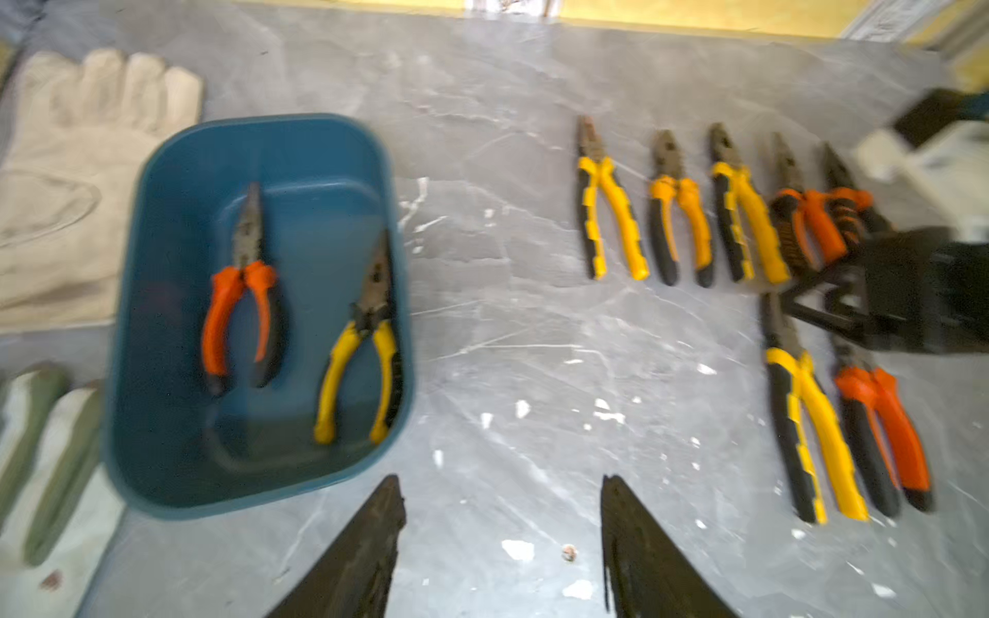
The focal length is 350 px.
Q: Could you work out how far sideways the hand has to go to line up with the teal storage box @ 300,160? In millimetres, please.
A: Roughly 162 millimetres left.
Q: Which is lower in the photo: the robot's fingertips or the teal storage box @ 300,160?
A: The robot's fingertips are lower in the photo.
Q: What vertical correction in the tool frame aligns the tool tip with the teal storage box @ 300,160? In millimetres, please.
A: The gripper should go 55 millimetres up.
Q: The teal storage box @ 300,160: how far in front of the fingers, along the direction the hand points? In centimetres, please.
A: The teal storage box @ 300,160 is 23.9 centimetres ahead.
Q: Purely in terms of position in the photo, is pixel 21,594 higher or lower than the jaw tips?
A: Pixel 21,594 is lower in the photo.
